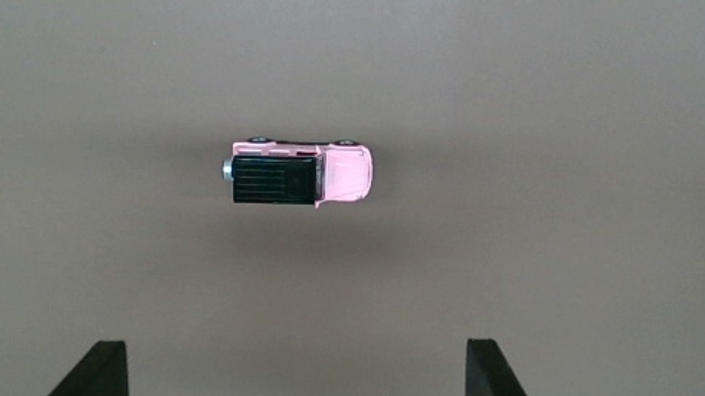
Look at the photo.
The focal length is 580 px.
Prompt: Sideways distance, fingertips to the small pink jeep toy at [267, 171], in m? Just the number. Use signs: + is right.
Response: -0.046

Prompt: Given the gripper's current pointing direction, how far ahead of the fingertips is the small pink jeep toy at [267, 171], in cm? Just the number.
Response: 32.4

